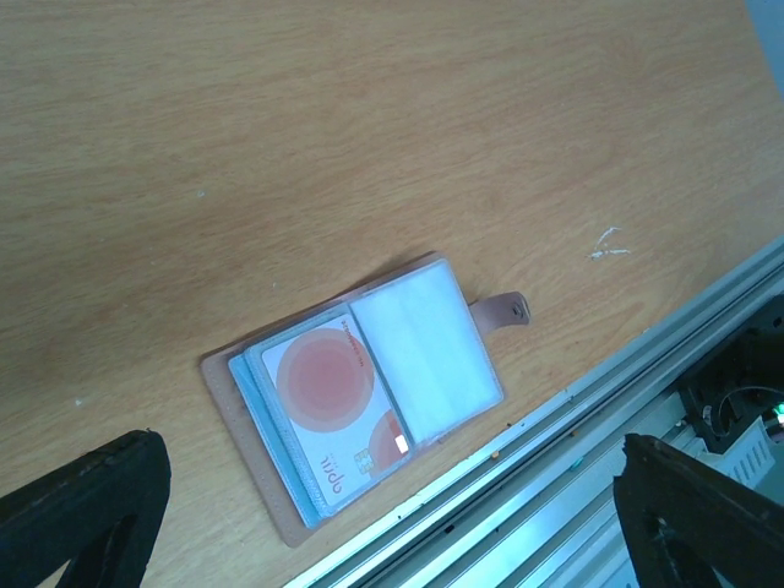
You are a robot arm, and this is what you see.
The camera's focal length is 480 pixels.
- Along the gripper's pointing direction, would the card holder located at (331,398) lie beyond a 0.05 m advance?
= yep
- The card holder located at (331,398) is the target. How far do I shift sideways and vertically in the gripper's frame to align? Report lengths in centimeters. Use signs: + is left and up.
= [3.2, -8.8]
